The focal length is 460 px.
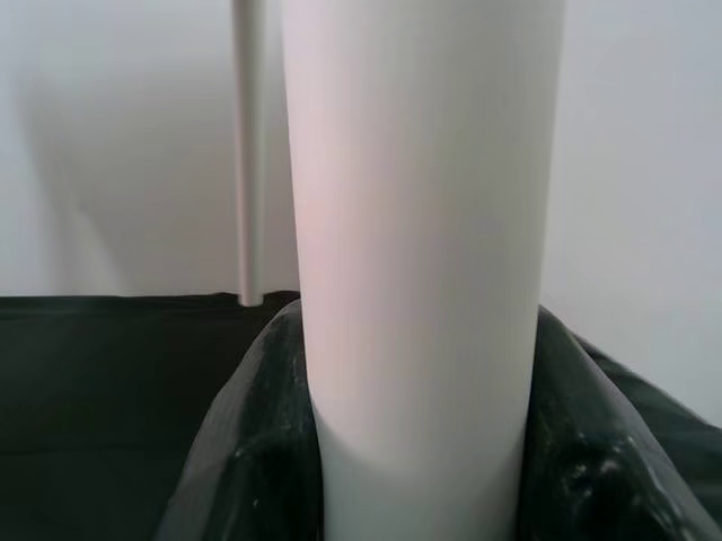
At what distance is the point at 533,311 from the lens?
0.062 m

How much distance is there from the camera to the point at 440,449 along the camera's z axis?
58 mm

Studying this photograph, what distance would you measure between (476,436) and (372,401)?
0.047ft

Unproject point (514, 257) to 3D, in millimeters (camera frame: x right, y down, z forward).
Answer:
(19, -1, 58)

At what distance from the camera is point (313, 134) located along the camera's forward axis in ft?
0.192

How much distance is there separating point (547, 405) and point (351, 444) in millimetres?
27

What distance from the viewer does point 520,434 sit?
0.207 feet

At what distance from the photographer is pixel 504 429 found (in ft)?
0.199

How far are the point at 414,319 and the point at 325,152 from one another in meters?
0.024

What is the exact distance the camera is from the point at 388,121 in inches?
2.19

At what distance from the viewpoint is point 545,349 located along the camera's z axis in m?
0.069

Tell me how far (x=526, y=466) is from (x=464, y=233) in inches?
1.34

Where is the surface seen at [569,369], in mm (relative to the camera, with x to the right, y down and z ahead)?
(30, 15, 66)

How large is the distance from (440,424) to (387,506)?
1.4 cm

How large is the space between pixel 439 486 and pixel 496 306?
2.5cm

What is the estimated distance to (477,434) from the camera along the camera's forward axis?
0.059 metres

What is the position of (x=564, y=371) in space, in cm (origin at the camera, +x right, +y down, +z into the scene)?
(2.9, 1.6, 6.5)

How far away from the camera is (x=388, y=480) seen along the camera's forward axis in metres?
0.060
